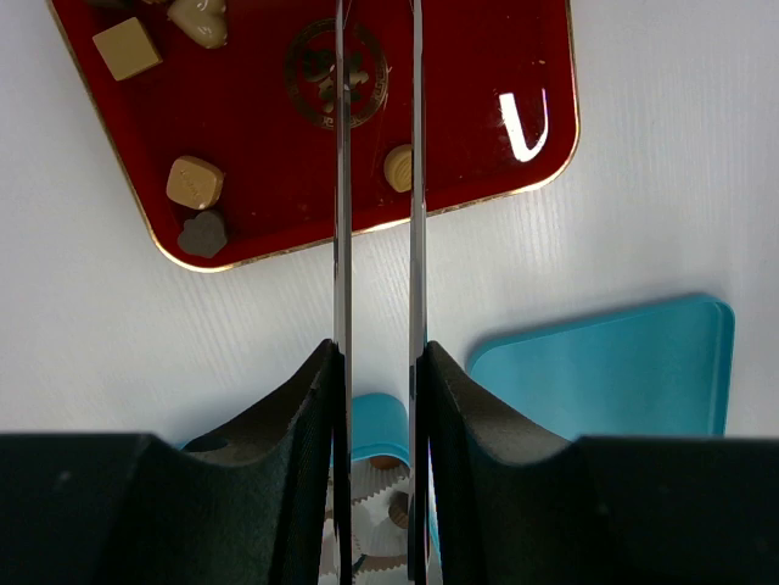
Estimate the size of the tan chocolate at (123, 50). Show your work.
Real size ≈ 2.5 cm
Opposite edges: (104, 60), (149, 38)
Size in the image = √((149 − 104)² + (60 − 38)²) = 50 px
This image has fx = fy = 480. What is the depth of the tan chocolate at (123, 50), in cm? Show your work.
Depth = focal length × real size ÷ size in the image = 480 × 2.5 ÷ 50 = 24.0 cm
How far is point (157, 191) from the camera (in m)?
0.265
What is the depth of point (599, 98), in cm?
27.0
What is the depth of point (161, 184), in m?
0.266
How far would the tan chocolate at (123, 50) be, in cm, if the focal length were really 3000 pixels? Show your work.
Depth = focal length × real size ÷ size in the image = 3000 × 2.5 ÷ 50 = 150.0 cm
